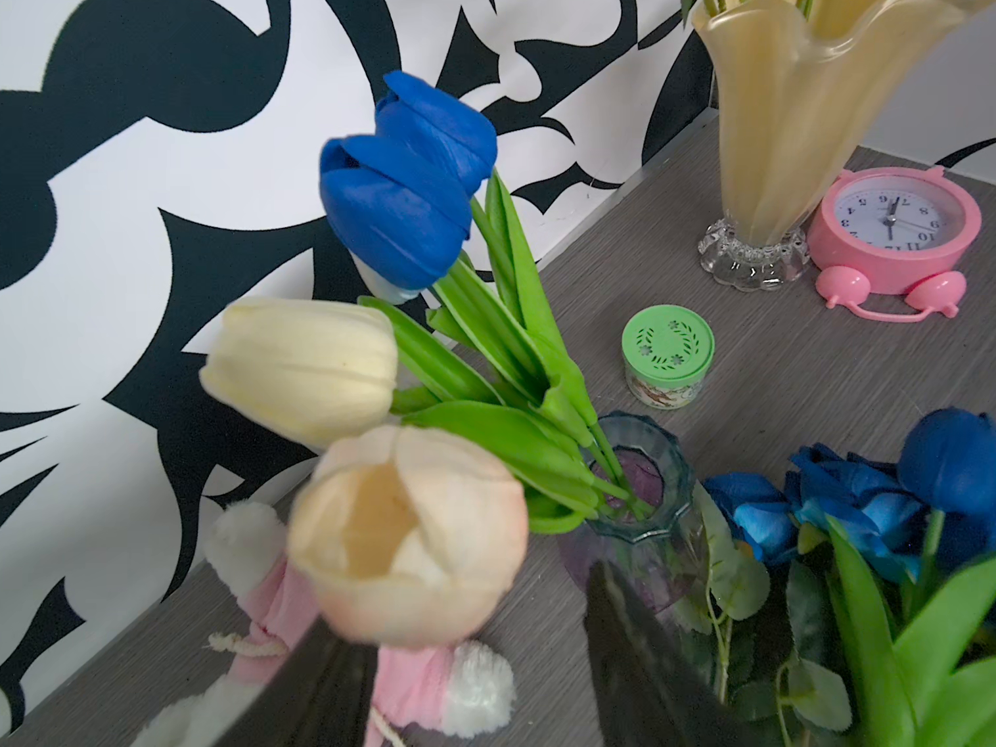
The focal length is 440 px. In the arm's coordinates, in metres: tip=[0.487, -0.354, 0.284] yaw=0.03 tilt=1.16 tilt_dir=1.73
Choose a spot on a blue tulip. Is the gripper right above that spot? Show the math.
Blue tulip: pixel (426, 118)
Where the gripper would land: (584, 672)
Error right in the picture ≈ -0.004 m
Error up in the picture ≈ 0.113 m
Picture right, in the arm's axes = (cos(yaw), sin(yaw)) = (cos(0.03), sin(0.03)) = (1.000, 0.030)
Picture up, in the arm's axes = (-sin(yaw), cos(yaw)) = (-0.030, 1.000)
Move = error right × picture right + error up × picture up = -0.004 × (1.000, 0.030) + 0.113 × (-0.030, 1.000) = (-0.007, 0.113) m
Target = tip + move = (0.487, -0.354) + (-0.007, 0.113) = (0.480, -0.241) m
Distance to move = √((-0.007)² + 0.113²) = 0.113 m
Lined up (within 0.02 m)? 0.113 ≥ 0.02, so no
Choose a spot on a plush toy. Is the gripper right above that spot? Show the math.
Plush toy: pixel (444, 688)
Where the gripper would land: (584, 672)
Error right in the picture ≈ -0.080 m
Error up in the picture ≈ -0.009 m
Picture right, in the arm's axes = (cos(yaw), sin(yaw)) = (cos(0.03), sin(0.03)) = (1.000, 0.030)
Picture up, in the arm's axes = (-sin(yaw), cos(yaw)) = (-0.030, 1.000)
Move = error right × picture right + error up × picture up = -0.080 × (1.000, 0.030) + (-0.009) × (-0.030, 1.000) = (-0.080, -0.011) m
Target = tip + move = (0.487, -0.354) + (-0.080, -0.011) = (0.407, -0.365) m
Distance to move = √((-0.080)² + (-0.011)²) = 0.081 m
Lined up (within 0.02 m)? 0.081 ≥ 0.02, so no
